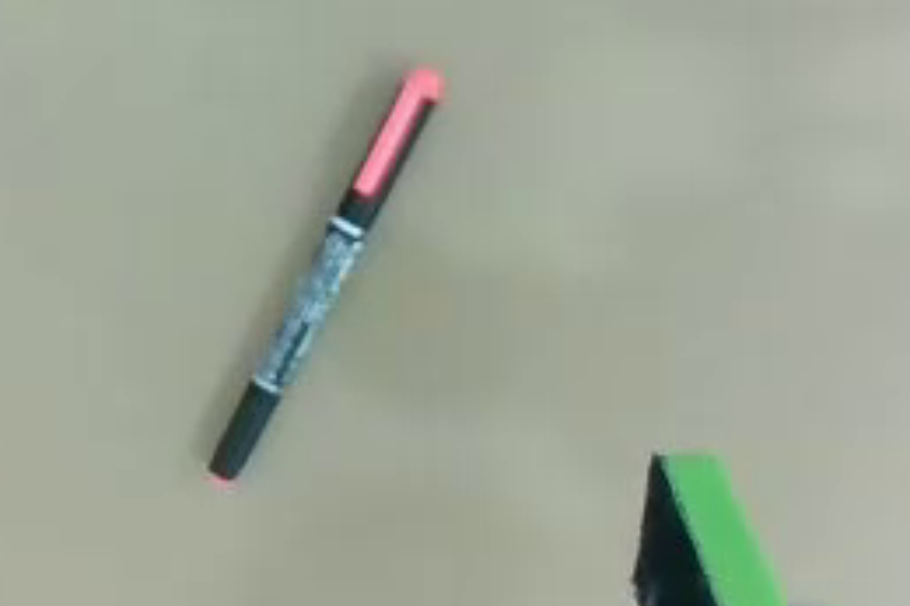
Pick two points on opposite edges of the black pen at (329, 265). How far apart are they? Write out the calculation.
Real size ≈ 13.4 cm
Edge pixels: (220, 476), (430, 73)
Apparent size = √((430 − 220)² + (476 − 73)²) = 454 px
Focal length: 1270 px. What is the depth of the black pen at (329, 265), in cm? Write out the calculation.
Distance = focal length × real size ÷ apparent size = 1270 × 13.4 ÷ 454 = 37.5 cm
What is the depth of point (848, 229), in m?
0.35
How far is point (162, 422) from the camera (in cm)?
37.9
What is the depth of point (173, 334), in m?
0.38
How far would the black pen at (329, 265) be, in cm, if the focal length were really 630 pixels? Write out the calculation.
Distance = focal length × real size ÷ apparent size = 630 × 13.4 ÷ 454 = 18.6 cm
